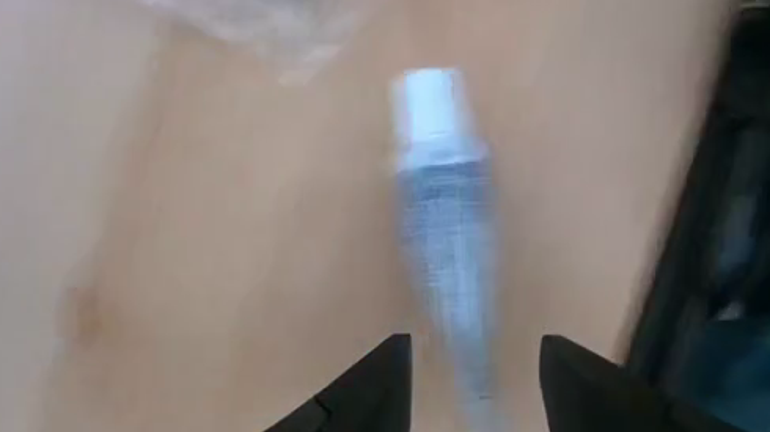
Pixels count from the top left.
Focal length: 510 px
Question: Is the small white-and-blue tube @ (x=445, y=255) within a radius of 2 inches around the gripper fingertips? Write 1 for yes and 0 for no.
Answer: 1

